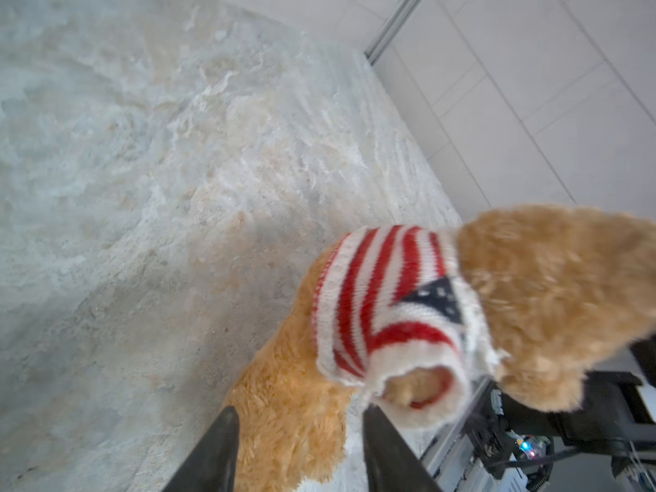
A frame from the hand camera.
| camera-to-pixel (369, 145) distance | 57 cm |
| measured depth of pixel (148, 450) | 18 cm |
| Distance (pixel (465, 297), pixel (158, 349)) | 22 cm |
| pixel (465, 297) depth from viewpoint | 13 cm |
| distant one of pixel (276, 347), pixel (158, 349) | Pixel (158, 349) |
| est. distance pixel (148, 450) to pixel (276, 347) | 12 cm |
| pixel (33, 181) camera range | 20 cm |
